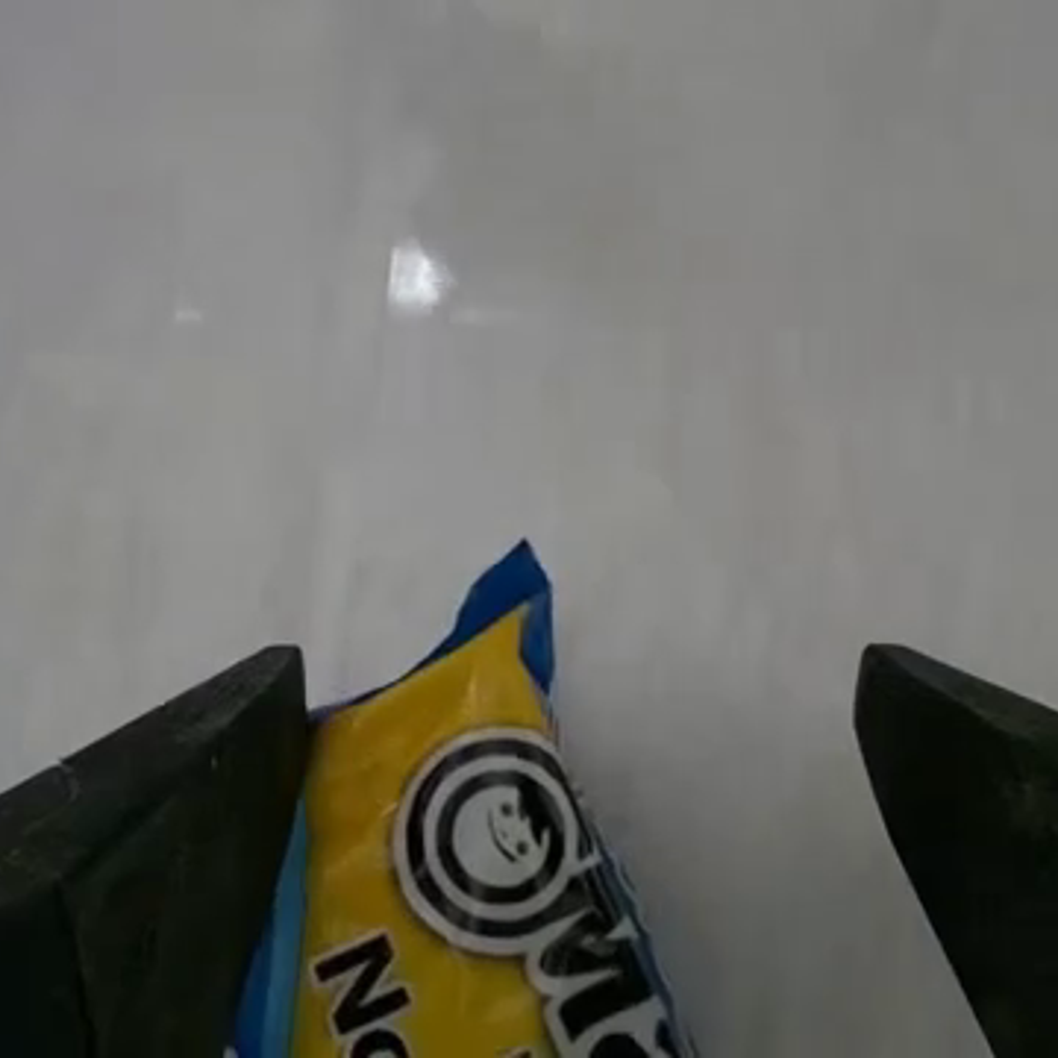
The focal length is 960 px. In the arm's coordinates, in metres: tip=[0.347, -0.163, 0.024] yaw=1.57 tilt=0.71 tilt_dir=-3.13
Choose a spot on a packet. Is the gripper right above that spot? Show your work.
Packet: at (456, 936)
Going straight down, the gripper lands at: (575, 740)
Error right in the picture ≈ -0.015 m
Error up in the picture ≈ -0.025 m
Picture right, in the arm's axes = (cos(yaw), sin(yaw)) = (cos(1.57), sin(1.57)) = (0.001, 1.000)
Picture up, in the arm's axes = (-sin(yaw), cos(yaw)) = (-1.000, 0.001)
Move = error right × picture right + error up × picture up = -0.015 × (0.001, 1.000) + (-0.025) × (-1.000, 0.001) = (0.025, -0.015) m
Goal = tip + move = (0.347, -0.163) + (0.025, -0.015) = (0.372, -0.178) m
Distance to move = √(0.025² + (-0.015)²) = 0.029 m
Lined up (within 0.02 m)? 0.029 ≥ 0.02, so no
